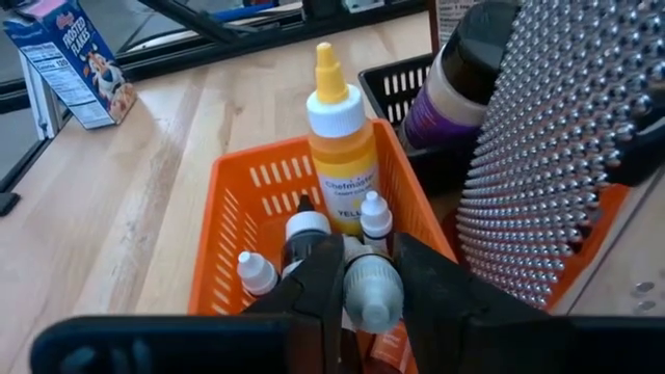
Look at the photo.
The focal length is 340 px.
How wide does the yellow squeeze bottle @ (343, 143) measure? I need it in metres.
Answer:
0.032m
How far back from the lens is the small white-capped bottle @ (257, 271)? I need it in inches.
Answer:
6.6in
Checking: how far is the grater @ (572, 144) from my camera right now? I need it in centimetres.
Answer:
9.2cm
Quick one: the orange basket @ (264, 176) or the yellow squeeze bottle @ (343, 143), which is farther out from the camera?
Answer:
the orange basket
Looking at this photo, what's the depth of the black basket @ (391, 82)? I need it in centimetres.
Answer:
26.8cm
